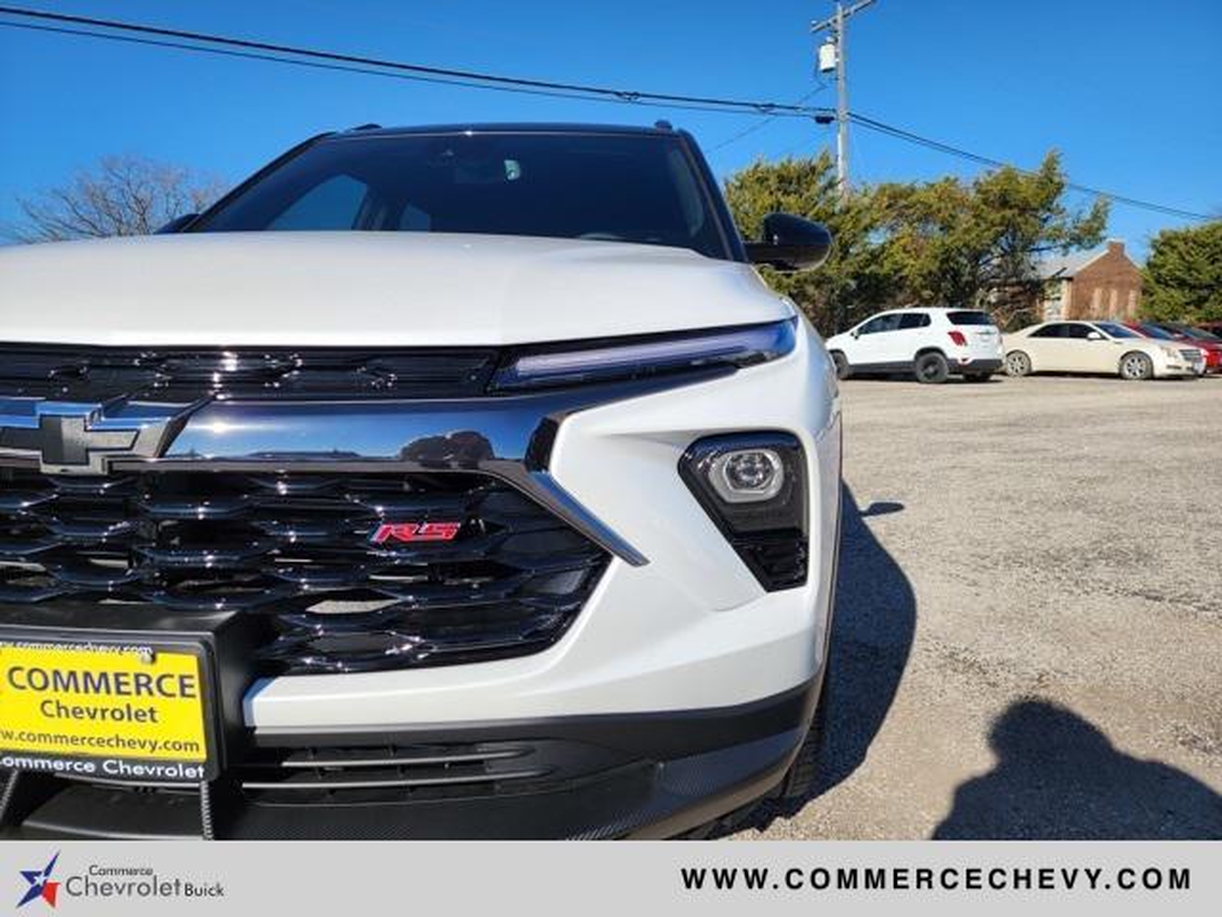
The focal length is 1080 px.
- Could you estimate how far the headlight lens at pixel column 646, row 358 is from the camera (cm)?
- It's 158 cm away.
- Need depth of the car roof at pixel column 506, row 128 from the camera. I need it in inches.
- I'd say 115 in.
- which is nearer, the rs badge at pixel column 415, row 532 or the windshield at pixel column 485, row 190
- The rs badge, by the look of it.
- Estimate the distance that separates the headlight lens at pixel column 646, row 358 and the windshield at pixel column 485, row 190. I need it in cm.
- My estimate is 125 cm.
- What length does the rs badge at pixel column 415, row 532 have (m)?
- Best guess, 0.13 m.
